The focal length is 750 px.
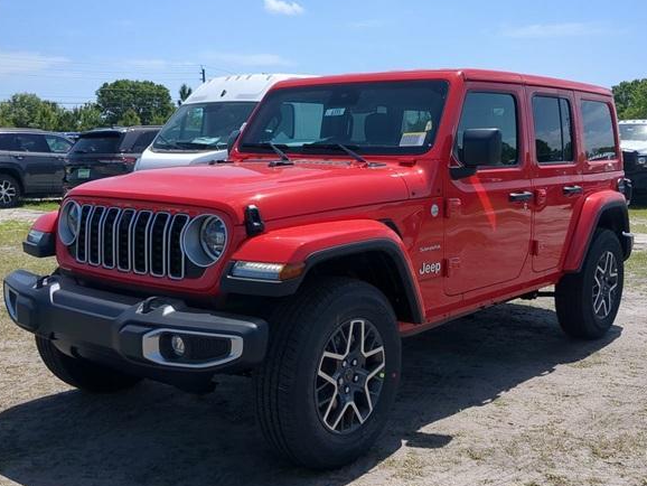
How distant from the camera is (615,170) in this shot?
6477 millimetres

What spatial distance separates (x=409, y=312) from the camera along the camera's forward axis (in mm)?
4167

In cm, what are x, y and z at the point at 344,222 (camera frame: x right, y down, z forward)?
(10, -10, 377)

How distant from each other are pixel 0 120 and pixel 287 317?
8278 cm

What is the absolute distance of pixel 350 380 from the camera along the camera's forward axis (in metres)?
3.75

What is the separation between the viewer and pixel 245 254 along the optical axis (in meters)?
3.36

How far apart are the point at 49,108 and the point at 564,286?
263 ft

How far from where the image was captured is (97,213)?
3.96 m

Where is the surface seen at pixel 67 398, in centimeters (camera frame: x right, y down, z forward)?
(-162, 98, 478)

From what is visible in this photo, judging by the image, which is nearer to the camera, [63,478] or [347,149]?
[63,478]

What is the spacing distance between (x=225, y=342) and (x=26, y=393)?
228cm

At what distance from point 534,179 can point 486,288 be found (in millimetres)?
929

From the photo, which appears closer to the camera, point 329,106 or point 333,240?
point 333,240

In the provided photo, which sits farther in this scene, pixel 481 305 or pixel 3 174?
pixel 3 174

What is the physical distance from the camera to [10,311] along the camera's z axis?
159 inches

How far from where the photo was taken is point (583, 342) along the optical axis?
6.17 metres

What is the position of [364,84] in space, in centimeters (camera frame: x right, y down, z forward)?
(27, -103, 493)

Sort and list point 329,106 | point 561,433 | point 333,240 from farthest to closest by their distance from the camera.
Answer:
point 329,106 > point 561,433 > point 333,240

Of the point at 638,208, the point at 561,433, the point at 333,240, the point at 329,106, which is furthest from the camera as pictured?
the point at 638,208

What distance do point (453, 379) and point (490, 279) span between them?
0.79 m

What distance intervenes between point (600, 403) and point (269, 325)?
2406 millimetres

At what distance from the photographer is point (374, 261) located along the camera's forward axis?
402 centimetres

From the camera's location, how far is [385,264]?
3.97m
